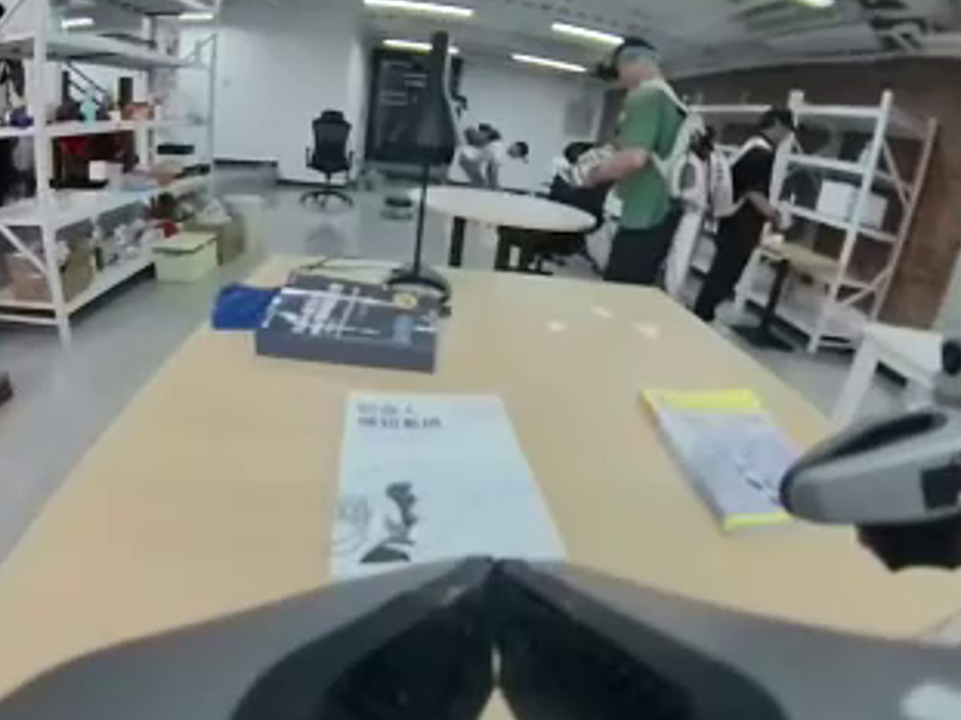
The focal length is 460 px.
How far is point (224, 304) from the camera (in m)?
0.675
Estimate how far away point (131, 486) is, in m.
0.354
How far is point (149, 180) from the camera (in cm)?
247.1
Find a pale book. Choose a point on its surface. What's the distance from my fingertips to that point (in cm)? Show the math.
Where the fingertips would meet: pixel (515, 546), depth ≈ 11.0 cm
Pale book: pixel (437, 480), depth ≈ 43.7 cm
Ahead = object depth - fingertip depth = 43.7 - 11.0 = 32.7 cm
Right of the fingertips ≈ -5.3 cm
Down from the fingertips ≈ 9.1 cm
Straight-line distance = √(ahead² + right² + down²) = √(32.7² + (-5.3)² + 9.1²) = 34.4 cm
